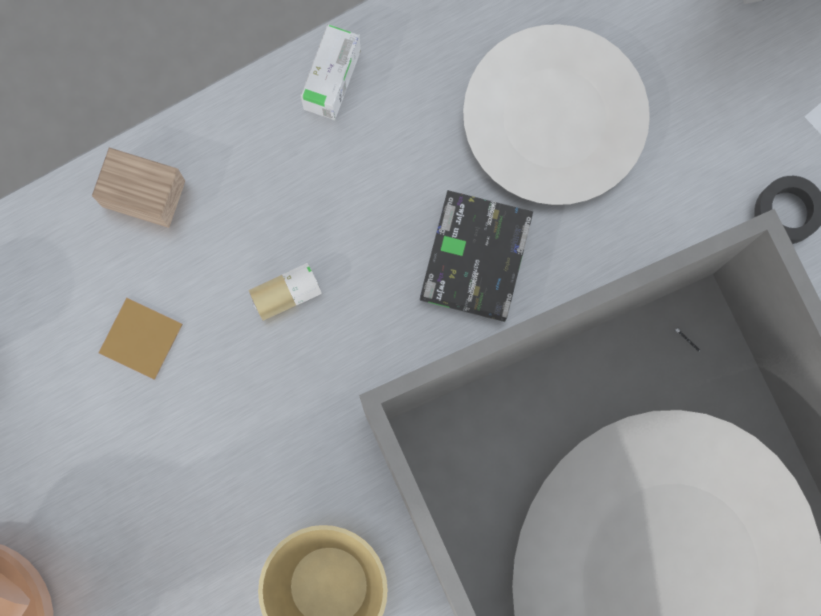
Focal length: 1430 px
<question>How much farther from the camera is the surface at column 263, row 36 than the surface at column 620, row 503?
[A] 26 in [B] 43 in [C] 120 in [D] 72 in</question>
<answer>[B]</answer>
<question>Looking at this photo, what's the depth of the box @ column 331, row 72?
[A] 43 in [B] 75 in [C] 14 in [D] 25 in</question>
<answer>[A]</answer>
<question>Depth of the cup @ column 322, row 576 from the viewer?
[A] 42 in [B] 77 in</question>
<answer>[A]</answer>
